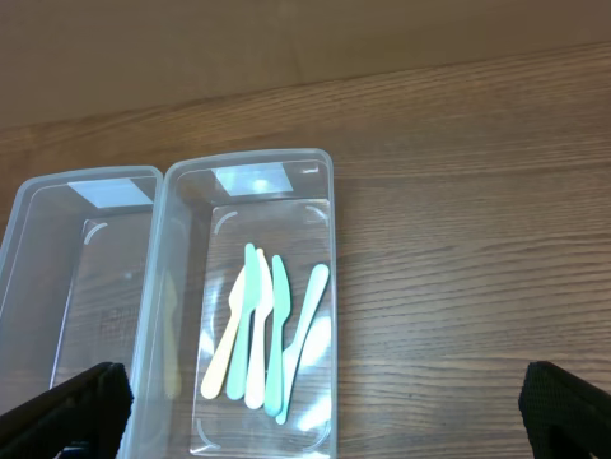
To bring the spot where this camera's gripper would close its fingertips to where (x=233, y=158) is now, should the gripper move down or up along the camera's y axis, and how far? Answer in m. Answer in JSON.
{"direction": "up", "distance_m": 0.111}

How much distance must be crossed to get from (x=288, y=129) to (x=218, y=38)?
0.14 meters

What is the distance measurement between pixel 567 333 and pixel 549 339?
19mm

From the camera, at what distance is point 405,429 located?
16.02 inches

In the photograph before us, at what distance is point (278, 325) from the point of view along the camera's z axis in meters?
0.47

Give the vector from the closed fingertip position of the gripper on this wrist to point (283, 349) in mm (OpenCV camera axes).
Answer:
(-27, 99, 364)

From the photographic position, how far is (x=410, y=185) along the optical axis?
19.65 inches

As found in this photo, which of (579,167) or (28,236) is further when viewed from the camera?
(28,236)

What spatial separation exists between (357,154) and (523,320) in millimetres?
272

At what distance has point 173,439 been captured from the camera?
452 mm

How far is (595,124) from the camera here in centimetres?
47.6

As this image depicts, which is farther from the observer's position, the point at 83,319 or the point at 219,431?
the point at 83,319

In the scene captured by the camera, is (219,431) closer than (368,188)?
Yes

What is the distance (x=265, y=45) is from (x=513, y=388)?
0.48 m

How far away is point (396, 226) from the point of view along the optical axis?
48.5cm

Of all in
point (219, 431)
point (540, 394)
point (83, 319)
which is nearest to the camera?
point (540, 394)

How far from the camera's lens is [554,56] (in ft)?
1.71

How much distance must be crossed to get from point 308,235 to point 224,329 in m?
0.15

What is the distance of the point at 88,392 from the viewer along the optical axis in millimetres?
82

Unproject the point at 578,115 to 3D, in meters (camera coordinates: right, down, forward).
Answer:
(0.331, -0.138, 0.485)

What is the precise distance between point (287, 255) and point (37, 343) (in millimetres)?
334

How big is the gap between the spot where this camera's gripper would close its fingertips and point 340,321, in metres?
0.37

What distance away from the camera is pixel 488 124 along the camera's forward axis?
0.51 metres

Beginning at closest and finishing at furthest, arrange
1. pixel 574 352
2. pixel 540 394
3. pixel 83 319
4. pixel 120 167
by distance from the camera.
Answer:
1. pixel 540 394
2. pixel 574 352
3. pixel 120 167
4. pixel 83 319

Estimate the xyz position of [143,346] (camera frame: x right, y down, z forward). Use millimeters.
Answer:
(-154, 111, 397)

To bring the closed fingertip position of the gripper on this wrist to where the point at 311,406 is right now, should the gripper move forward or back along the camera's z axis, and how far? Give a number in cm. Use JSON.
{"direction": "forward", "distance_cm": 33.9}

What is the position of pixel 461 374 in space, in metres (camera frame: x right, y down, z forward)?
(0.159, 0.147, 0.413)
